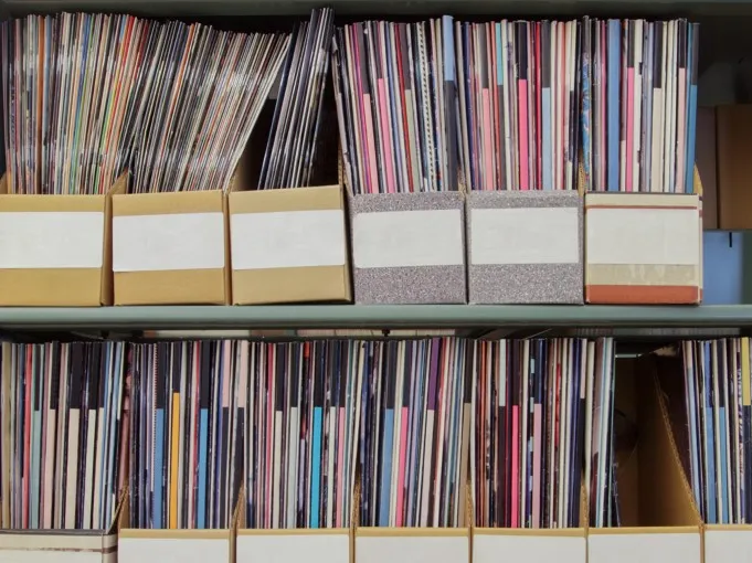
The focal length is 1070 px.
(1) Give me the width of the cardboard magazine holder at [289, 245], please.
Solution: Around 123 millimetres
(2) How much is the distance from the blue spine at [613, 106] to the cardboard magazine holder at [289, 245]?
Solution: Around 339 millimetres
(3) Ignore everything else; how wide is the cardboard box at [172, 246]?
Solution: Around 129 millimetres
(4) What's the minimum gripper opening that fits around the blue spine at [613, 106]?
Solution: Around 11 millimetres
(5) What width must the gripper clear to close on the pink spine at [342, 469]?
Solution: Around 8 millimetres
